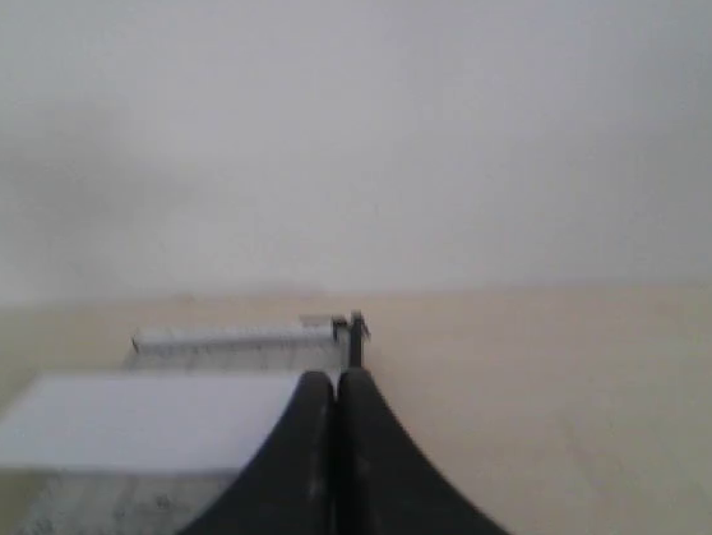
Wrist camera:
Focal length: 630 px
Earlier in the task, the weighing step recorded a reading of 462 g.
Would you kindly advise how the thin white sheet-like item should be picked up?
Gently, by one edge, without bending it.
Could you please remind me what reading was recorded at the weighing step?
The weighing step recorded a reading of 462 g.
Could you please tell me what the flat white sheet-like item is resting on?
The flat white item is lying on top of a grey, tray-like object.
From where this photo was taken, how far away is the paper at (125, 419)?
42.4 centimetres
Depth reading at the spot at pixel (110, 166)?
61.7 centimetres
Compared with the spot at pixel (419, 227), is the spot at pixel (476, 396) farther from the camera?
Nope
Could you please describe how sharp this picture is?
Blurry and softly focused.
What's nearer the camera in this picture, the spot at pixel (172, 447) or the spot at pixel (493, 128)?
The spot at pixel (172, 447)
